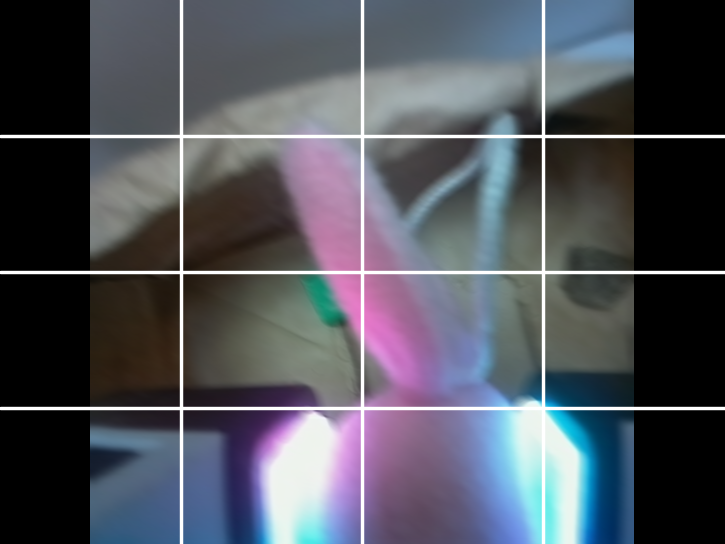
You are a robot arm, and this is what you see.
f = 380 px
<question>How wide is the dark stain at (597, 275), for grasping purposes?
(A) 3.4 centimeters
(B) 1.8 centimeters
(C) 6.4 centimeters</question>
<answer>(A) 3.4 centimeters</answer>
